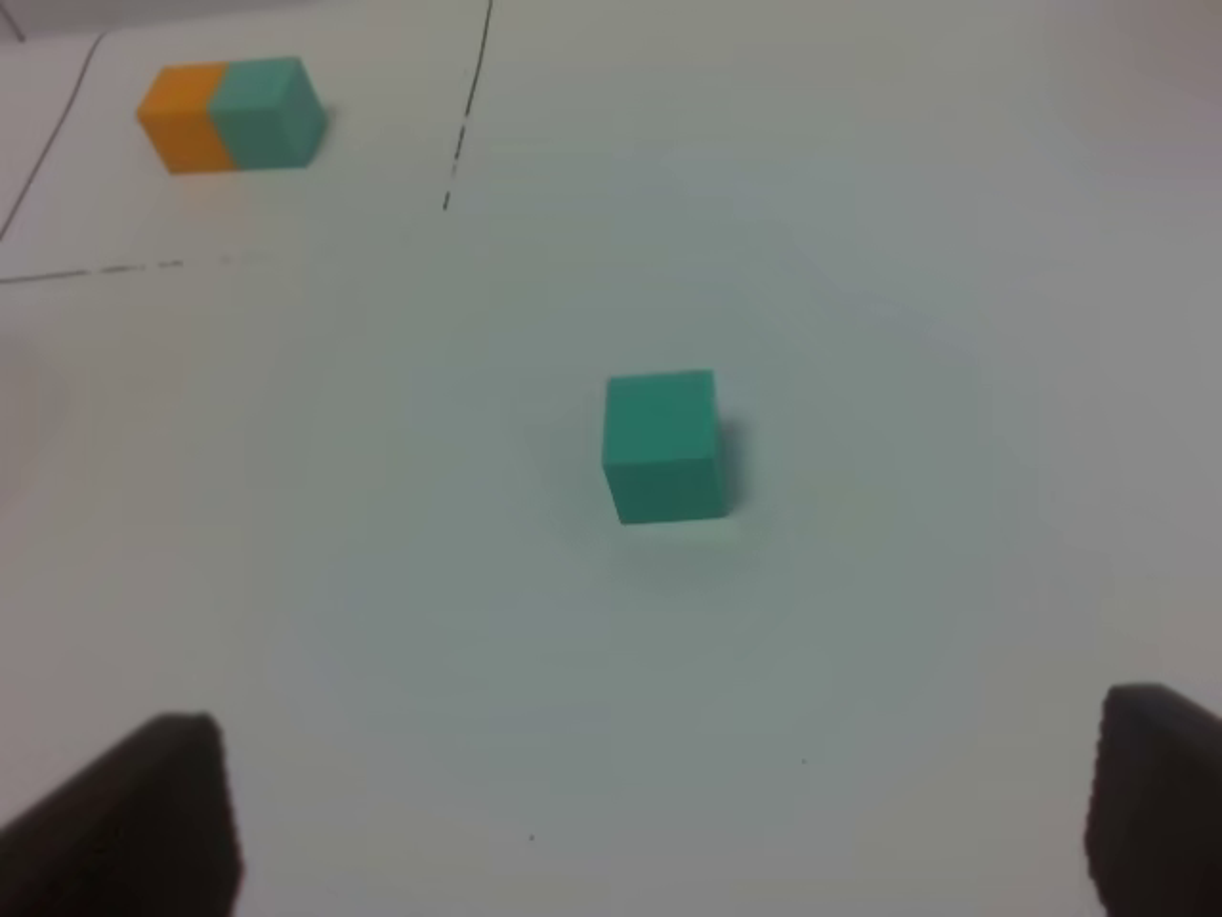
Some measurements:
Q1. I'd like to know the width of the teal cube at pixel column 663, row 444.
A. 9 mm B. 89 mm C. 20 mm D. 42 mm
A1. D.

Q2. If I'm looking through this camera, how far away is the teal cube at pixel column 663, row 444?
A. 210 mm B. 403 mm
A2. B.

